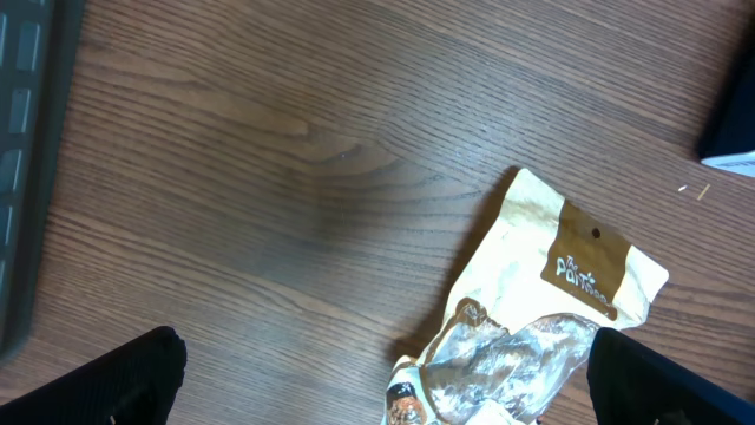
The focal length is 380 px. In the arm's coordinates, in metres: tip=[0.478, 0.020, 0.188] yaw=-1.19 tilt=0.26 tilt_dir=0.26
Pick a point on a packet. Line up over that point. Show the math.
Packet: at (557, 281)
Going straight down, the gripper lands at: (370, 208)
Gap right in the image ≈ 0.130 m
Gap up in the image ≈ -0.044 m
Image right, in the arm's axes = (cos(yaw), sin(yaw)) = (cos(-1.19), sin(-1.19)) = (0.372, -0.928)
Image up, in the arm's axes = (-sin(yaw), cos(yaw)) = (0.928, 0.372)
Move = gap right × image right + gap up × image up = 0.130 × (0.372, -0.928) + (-0.044) × (0.928, 0.372) = (0.008, -0.137) m
Target = tip + move = (0.478, 0.020) + (0.008, -0.137) = (0.486, -0.117) m
Length of the move = √(0.008² + (-0.137)²) = 0.137 m
Already lined up (within 0.02 m)? 0.137 ≥ 0.02, so no
